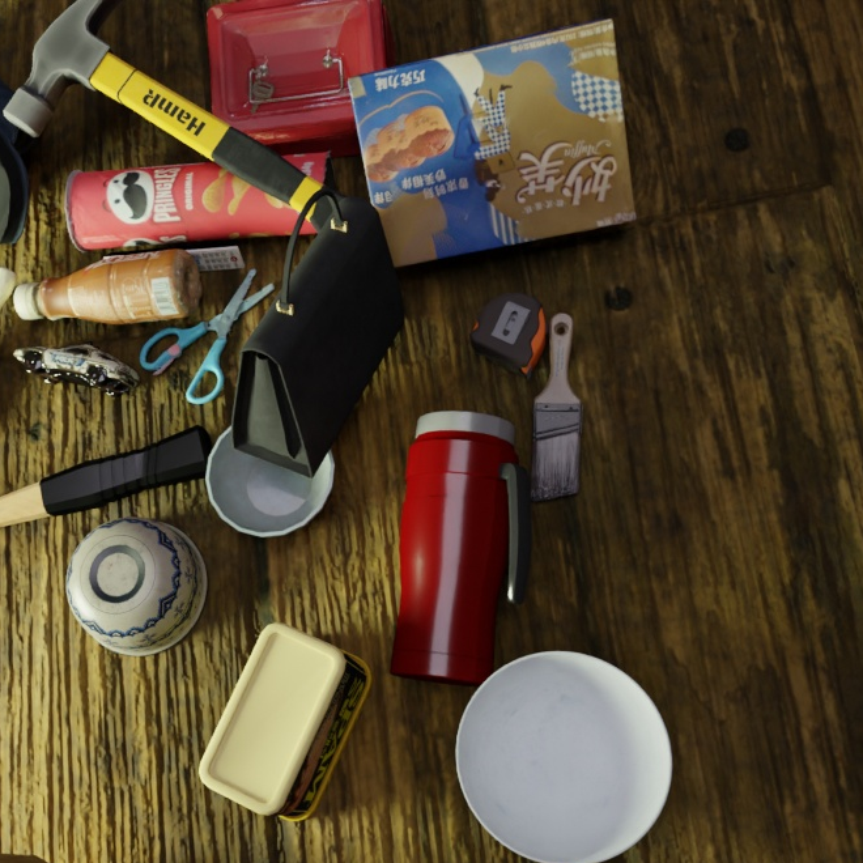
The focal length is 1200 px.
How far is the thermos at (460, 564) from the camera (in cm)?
90.1
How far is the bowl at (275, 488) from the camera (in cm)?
98.2
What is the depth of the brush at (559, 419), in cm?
94.6
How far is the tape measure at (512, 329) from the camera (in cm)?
96.9
